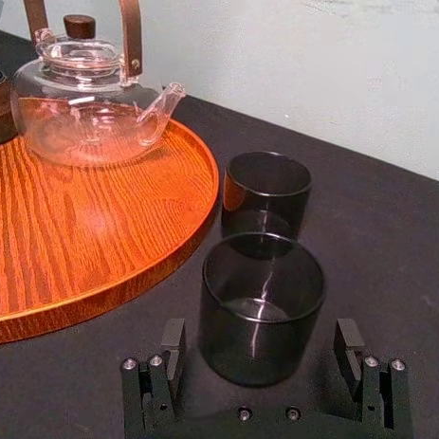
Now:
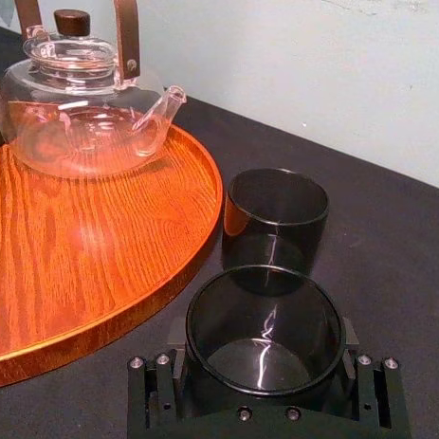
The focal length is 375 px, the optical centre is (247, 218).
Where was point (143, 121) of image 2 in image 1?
[146, 114]
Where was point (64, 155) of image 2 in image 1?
[72, 147]
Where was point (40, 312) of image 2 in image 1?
[72, 275]
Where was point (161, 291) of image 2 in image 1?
[173, 256]
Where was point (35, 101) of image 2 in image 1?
[47, 98]
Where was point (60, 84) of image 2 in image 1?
[69, 82]
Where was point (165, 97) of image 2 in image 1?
[164, 93]
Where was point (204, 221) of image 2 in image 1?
[203, 200]
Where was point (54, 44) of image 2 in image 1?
[60, 45]
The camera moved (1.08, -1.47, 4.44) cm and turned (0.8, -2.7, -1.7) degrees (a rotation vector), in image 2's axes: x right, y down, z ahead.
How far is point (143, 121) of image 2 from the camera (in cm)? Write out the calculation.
In image 1: (146, 114)
Lens distortion: small
Corrected for the turn = (146, 114) rotated by (-0.8, 2.7, 1.7) degrees = (168, 118)
Disparity in x = 168 − 143 = 25 px
Pixels from centre = 168 − 247 = -79 px
Depth = (focal length × move right − pixels from centre × move ahead) / disparity = (375 × 1.08 − (-79) × 4.44) / 25 = (405 − (-350.76)) / 25 = 755.76 / 25 = 30.2 cm
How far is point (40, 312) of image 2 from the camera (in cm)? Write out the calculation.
In image 1: (72, 275)
Lens distortion: small
Corrected for the turn = (72, 275) rotated by (-0.8, 2.7, 1.7) degrees = (91, 274)
Disparity in x = 91 − 40 = 51 px
Pixels from centre = 91 − 247 = -156 px
Depth = (focal length × move right − pixels from centre × move ahead) / disparity = (375 × 1.08 − (-156) × 4.44) / 51 = (405 − (-692.64)) / 51 = 1097.64 / 51 = 21.5 cm
